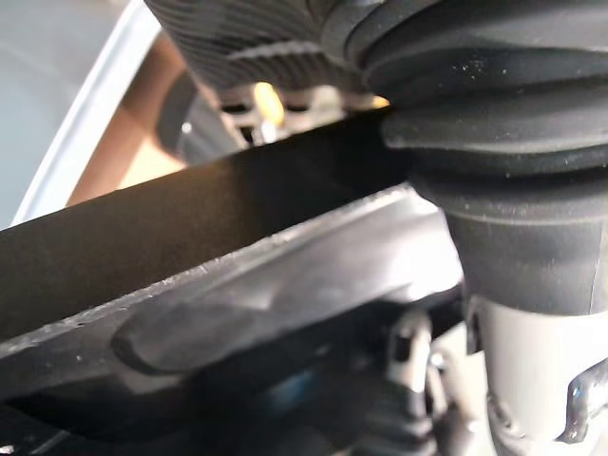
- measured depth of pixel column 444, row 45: 4.8 centimetres
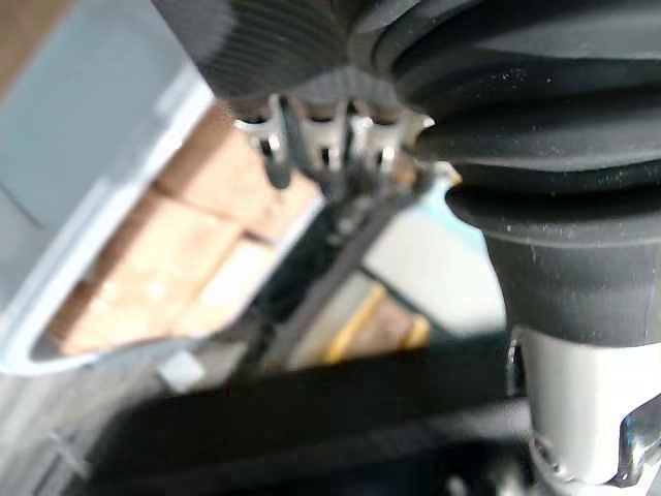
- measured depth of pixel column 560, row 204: 6.0 centimetres
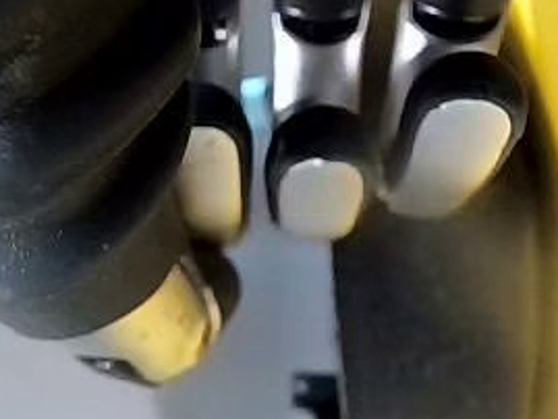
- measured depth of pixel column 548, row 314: 16.4 centimetres
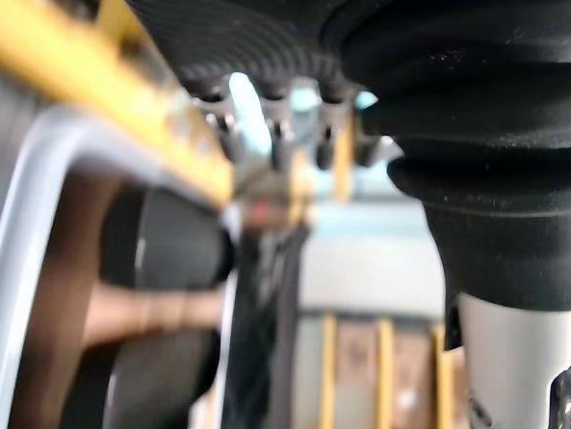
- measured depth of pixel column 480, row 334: 9.8 centimetres
